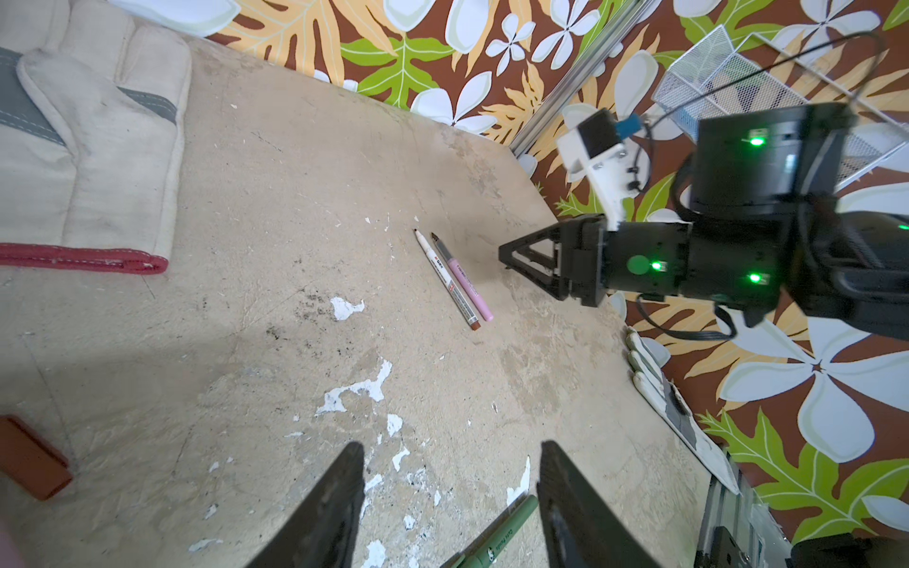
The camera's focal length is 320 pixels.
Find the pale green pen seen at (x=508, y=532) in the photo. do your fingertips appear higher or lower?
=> Higher.
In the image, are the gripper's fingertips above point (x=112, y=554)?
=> Yes.
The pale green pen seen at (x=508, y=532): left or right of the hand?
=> Right.
